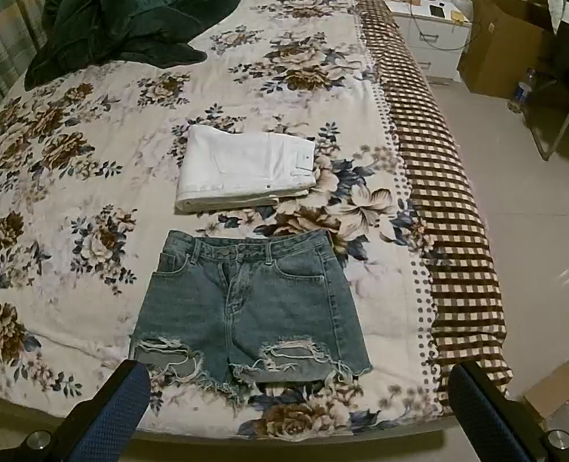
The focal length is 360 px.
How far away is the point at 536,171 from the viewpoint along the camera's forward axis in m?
1.623

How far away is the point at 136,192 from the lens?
920mm

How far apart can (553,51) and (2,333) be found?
110.51 inches

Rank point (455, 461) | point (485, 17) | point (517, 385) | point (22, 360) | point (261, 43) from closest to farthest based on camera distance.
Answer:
point (22, 360) → point (455, 461) → point (517, 385) → point (261, 43) → point (485, 17)

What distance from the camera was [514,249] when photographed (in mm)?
1373

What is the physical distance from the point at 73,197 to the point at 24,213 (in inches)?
7.78

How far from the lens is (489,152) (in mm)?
1688

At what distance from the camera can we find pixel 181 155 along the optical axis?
3.216 feet

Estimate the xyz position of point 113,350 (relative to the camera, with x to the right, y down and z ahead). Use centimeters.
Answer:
(-39.6, 26.7, 71.5)

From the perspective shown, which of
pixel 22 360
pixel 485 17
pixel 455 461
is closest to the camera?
pixel 22 360

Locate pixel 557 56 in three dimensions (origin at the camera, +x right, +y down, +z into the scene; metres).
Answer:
(1.424, -0.971, 1.303)

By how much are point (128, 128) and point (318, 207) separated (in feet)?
2.278

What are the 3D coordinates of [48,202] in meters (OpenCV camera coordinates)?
(-0.728, -0.102, 0.923)

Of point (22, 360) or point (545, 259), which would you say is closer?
point (22, 360)

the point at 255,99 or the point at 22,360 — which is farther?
the point at 255,99

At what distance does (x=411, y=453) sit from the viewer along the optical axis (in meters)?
0.988

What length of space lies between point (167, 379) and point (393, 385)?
48.2 cm

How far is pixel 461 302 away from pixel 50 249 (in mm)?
1070

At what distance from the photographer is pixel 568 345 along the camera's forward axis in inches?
43.77

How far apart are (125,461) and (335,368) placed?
0.894 m

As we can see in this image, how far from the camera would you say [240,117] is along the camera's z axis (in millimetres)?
1056

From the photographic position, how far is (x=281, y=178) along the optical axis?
876mm
